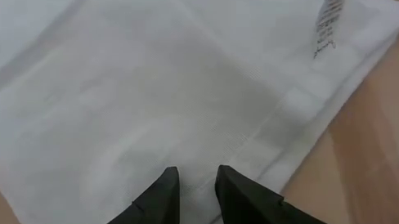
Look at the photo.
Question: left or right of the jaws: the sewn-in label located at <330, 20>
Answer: Right.

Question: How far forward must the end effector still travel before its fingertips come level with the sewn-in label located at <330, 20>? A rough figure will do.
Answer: 5 centimetres.

